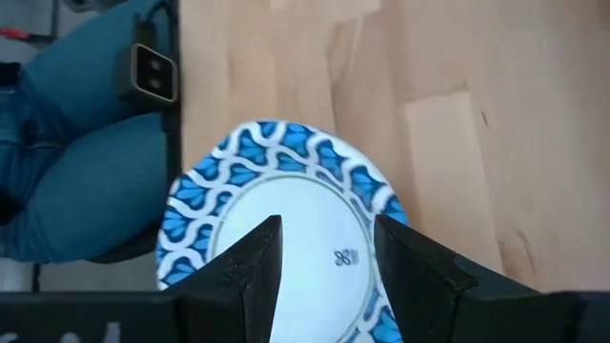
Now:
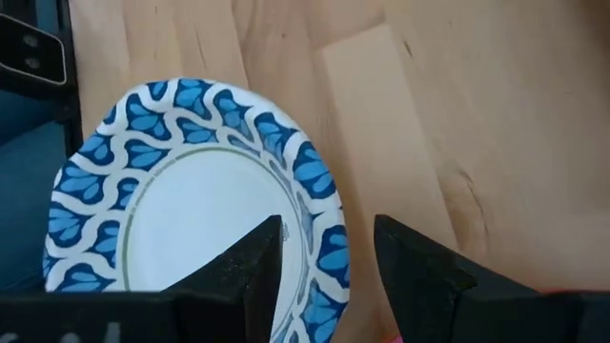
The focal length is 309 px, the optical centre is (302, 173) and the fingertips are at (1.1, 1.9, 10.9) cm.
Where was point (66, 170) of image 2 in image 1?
[182, 181]
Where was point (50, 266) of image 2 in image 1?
[162, 256]
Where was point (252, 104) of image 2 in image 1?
[348, 155]
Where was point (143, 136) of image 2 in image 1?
[246, 162]
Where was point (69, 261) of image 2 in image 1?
[175, 254]
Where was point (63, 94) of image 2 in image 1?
[169, 108]
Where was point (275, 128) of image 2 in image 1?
[368, 179]
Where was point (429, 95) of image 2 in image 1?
[498, 163]
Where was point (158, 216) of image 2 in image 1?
[244, 225]
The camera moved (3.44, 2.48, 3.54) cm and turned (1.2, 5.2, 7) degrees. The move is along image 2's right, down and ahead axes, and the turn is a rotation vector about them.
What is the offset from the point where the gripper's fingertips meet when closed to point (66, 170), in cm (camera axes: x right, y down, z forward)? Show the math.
Same point in image 1: (182, 181)
Lens distortion: small
Without the rotation = (182, 181) rotated by (-1.2, -5.2, -7) degrees = (151, 205)
Parallax in x = 151 − 66 = 85 px
Pixels from centre = 151 − 302 = -151 px
Depth = (focal length × move right − pixels from centre × move ahead) ÷ parallax = (309 × 3.44 − (-151) × 3.54) ÷ 85 = (1062.96 − (-534.54)) ÷ 85 = 1597.5 ÷ 85 = 18.8 cm
Right of the camera = (x − centre x) × depth ÷ focal length = (66 − 302) × 18.8 ÷ 309 = -14.4 cm
Down from the camera = (y − centre y) × depth ÷ focal length = (170 − 173) × 18.8 ÷ 309 = -0.2 cm
Offset = (right, down, depth) − fingertips = (-14.4, -0.2, 18.8) − (1.1, 1.9, 10.9) = (-15.5, -2.1, 7.9) cm
Between the fingers? no
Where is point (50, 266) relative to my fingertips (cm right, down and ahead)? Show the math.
Same point in image 1: (162, 256)
Lens distortion: small
Without the rotation = (162, 256) rotated by (-1.2, -5.2, -7) degrees = (138, 286)
Parallax in x = 138 − 50 = 88 px
Pixels from centre = 138 − 302 = -164 px
Depth = (focal length × move right − pixels from centre × move ahead) ÷ parallax = (309 × 3.44 − (-164) × 3.54) ÷ 88 = (1062.96 − (-580.56)) ÷ 88 = 1643.52 ÷ 88 = 18.7 cm
Right of the camera = (x − centre x) × depth ÷ focal length = (50 − 302) × 18.7 ÷ 309 = -15.3 cm
Down from the camera = (y − centre y) × depth ÷ focal length = (266 − 173) × 18.7 ÷ 309 = 5.6 cm
Offset = (right, down, depth) − fingertips = (-15.3, 5.6, 18.7) − (1.1, 1.9, 10.9) = (-16.4, 3.7, 7.8) cm
Between the fingers? no
